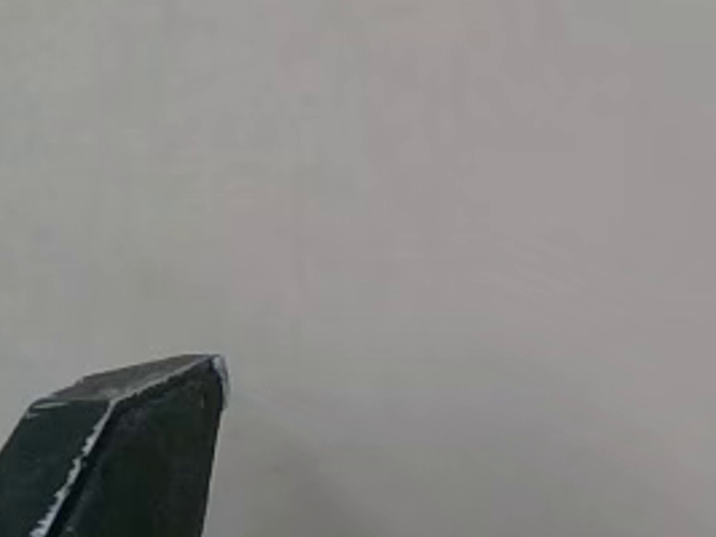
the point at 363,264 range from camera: 13.8 centimetres
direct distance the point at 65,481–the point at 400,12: 11.3 centimetres
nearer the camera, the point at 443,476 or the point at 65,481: the point at 65,481
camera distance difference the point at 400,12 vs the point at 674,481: 4.4 centimetres
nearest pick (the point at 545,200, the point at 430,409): the point at 430,409
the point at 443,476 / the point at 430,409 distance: 0.9 centimetres
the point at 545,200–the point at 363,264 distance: 2.8 centimetres
